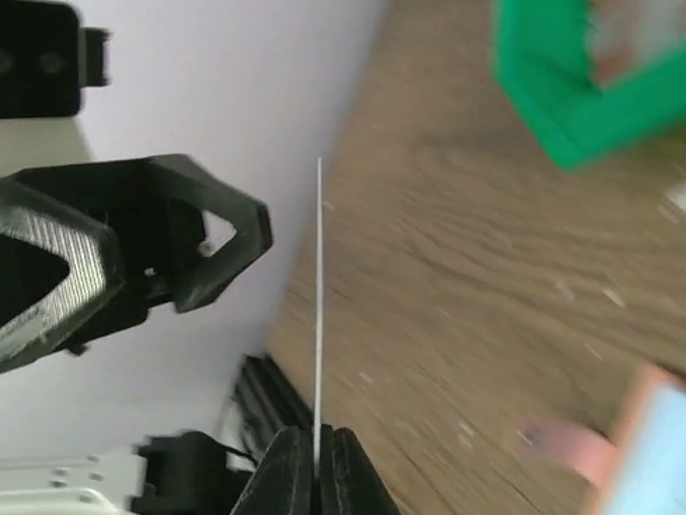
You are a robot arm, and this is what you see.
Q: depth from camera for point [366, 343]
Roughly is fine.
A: About 50 centimeters
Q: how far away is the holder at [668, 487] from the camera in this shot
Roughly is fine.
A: About 23 centimeters
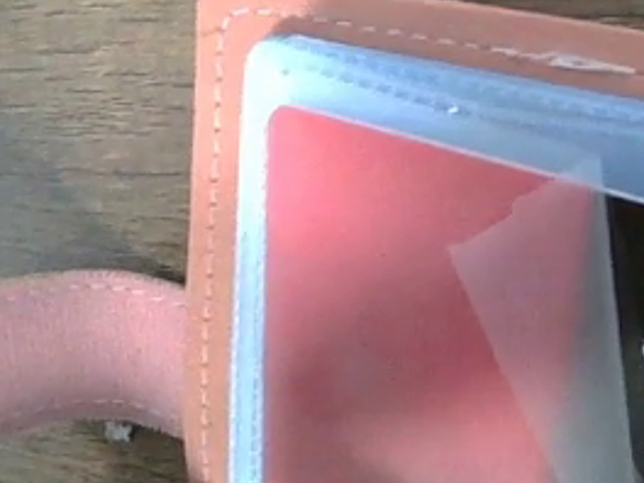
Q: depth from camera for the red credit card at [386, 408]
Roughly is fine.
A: About 10 centimeters
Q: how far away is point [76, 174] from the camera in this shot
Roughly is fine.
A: About 13 centimeters
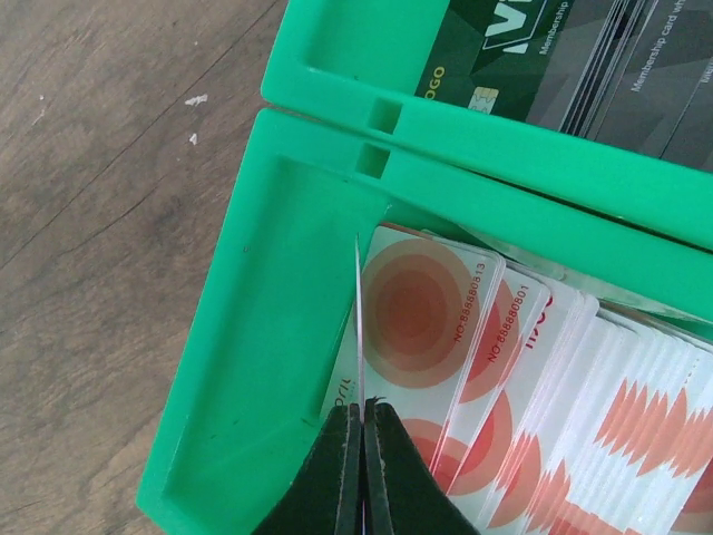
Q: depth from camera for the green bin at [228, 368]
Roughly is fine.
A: About 12 centimeters
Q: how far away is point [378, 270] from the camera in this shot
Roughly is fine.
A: About 17 centimeters
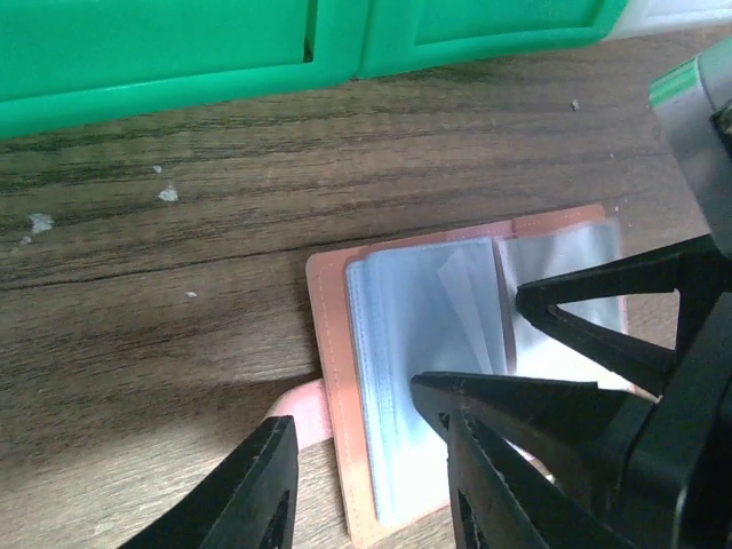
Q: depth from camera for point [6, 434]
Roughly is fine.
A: About 11 centimeters
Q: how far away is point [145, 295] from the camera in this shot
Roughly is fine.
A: About 13 centimeters
